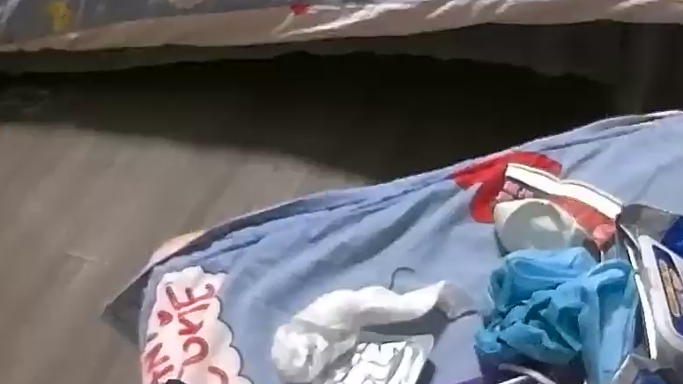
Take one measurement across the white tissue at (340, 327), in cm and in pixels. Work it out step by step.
True span ≈ 12.0 cm
Endpoints: (272, 359), (442, 281)
Span in the image = √((442 − 272)² + (359 − 281)²) = 187 px
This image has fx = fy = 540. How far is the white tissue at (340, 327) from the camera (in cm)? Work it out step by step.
Distance = focal length × true span ÷ span in the image = 540 × 12.0 ÷ 187 = 34.7 cm
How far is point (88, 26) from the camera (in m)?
0.844
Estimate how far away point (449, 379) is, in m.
0.331
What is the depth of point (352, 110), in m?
0.921
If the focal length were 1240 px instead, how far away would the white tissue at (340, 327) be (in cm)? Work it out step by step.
Distance = focal length × true span ÷ span in the image = 1240 × 12.0 ÷ 187 = 79.6 cm
